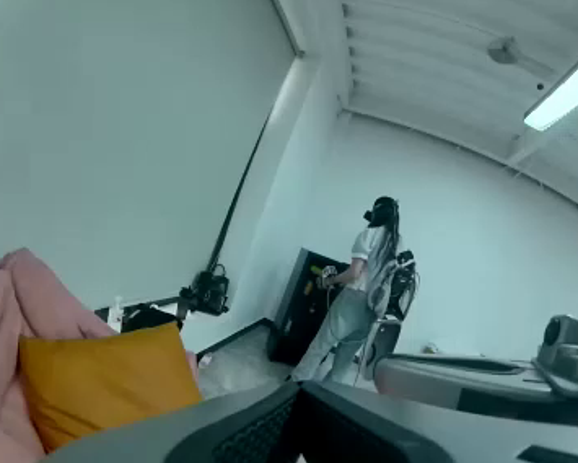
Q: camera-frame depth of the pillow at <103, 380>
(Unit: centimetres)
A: About 45.0 cm
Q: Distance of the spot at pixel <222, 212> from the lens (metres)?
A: About 1.718 m
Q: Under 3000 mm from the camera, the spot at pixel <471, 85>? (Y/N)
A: Y
